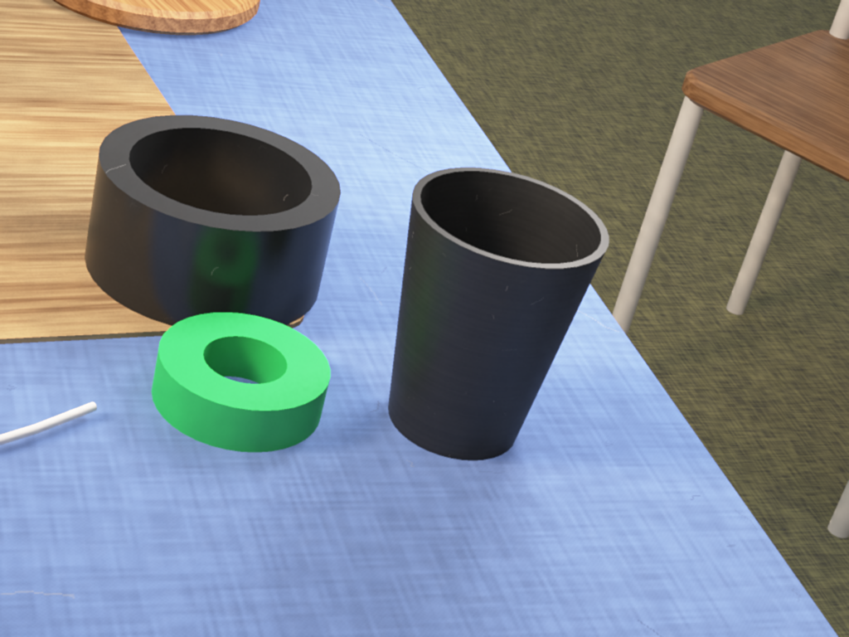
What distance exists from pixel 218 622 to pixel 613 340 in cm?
27.4

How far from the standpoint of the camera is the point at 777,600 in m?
0.593

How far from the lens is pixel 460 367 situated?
596 millimetres

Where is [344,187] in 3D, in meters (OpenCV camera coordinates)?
(-0.039, -0.064, 0.799)

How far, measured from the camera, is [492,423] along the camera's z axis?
0.614 metres

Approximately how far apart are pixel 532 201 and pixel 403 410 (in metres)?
0.095

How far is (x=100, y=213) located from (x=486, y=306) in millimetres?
174

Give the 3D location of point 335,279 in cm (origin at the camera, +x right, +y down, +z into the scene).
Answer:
(-3.9, -1.7, 72.0)

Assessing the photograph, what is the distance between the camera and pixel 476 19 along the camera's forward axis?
337.2 centimetres

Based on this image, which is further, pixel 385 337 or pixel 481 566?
pixel 385 337

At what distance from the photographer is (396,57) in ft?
3.145

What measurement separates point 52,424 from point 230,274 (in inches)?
4.01

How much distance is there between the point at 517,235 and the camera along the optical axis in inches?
25.05

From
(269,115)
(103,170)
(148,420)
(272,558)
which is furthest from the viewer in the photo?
(269,115)

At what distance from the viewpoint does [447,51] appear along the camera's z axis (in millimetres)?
3182

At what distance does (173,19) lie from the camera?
0.897 meters

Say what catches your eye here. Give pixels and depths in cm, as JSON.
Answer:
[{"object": "cup", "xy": [485, 305], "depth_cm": 57.8}]

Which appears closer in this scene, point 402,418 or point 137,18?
point 402,418
